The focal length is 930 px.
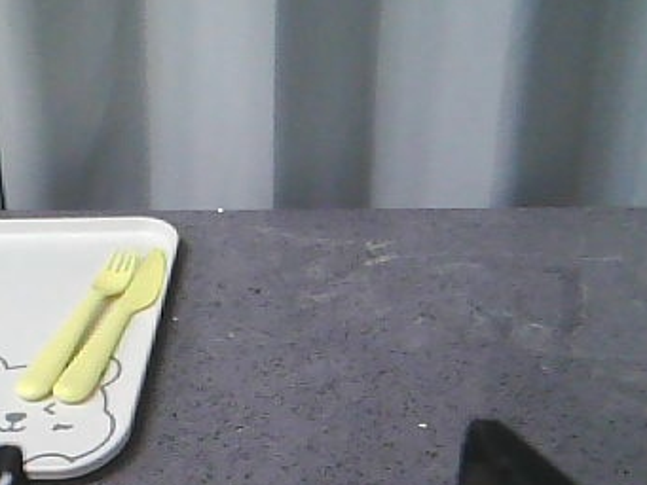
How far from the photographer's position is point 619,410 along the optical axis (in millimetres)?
515

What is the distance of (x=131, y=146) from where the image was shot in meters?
0.76

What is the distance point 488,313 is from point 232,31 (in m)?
0.27

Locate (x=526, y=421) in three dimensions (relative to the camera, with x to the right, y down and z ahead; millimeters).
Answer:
(106, 94, 506)

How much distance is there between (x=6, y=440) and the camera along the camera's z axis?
48.4cm

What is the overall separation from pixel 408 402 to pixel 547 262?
17.9cm

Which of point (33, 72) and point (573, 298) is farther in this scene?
point (33, 72)

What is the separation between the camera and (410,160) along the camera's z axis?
28.65 inches

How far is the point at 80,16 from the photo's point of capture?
682 mm

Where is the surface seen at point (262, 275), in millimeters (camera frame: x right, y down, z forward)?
(-41, 23, 633)

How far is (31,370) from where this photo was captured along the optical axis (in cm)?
52.8

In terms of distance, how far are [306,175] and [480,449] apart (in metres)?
0.64

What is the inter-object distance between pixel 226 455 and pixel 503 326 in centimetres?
19.7

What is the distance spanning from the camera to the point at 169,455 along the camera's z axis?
48.1cm

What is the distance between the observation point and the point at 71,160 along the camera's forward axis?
73.9 centimetres

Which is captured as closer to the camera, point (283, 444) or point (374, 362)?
point (283, 444)

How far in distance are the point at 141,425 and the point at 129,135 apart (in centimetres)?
31.8

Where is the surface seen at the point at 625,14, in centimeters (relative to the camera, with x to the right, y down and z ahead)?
(20.9, -15.9, 68.1)

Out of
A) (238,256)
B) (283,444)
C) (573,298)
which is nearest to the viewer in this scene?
(283,444)

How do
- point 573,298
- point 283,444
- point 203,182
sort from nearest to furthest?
point 283,444 < point 573,298 < point 203,182

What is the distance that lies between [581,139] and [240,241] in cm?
27.1

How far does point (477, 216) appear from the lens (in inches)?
27.70
